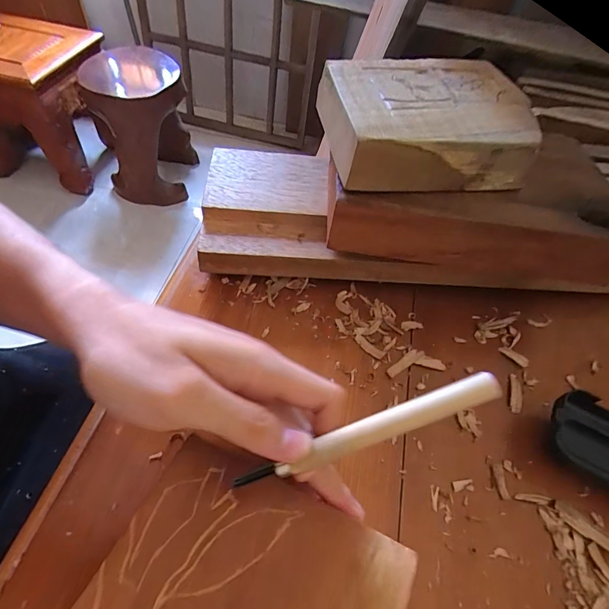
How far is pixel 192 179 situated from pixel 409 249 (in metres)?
1.430

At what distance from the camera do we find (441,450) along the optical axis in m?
0.243

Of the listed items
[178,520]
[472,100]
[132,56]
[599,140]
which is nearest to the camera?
[178,520]

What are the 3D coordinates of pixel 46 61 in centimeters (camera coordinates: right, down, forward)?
(-81.2, -76.3, 112.9)

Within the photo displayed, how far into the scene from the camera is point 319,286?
31.0 cm

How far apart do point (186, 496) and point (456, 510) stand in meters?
0.162

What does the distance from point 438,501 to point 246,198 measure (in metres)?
0.262

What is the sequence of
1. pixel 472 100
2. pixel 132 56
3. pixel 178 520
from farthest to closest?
pixel 132 56
pixel 472 100
pixel 178 520

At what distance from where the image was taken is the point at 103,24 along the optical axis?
1.385 meters

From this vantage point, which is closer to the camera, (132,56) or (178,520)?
(178,520)

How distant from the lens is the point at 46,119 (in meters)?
1.111

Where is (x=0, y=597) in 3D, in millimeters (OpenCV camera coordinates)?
(-153, 148, 182)

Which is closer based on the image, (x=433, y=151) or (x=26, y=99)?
(x=433, y=151)

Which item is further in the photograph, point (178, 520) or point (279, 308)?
point (279, 308)

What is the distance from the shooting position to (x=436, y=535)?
21.5 cm

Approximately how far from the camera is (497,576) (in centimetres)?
20.5

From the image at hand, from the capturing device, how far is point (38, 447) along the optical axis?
31.3 centimetres

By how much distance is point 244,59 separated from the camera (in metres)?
1.431

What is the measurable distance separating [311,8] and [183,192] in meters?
0.729

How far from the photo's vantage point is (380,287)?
0.310 metres

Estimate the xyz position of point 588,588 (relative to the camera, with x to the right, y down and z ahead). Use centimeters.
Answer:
(16.1, 16.2, 20.4)

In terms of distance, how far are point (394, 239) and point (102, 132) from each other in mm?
1480

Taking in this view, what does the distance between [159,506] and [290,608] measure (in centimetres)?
7.8
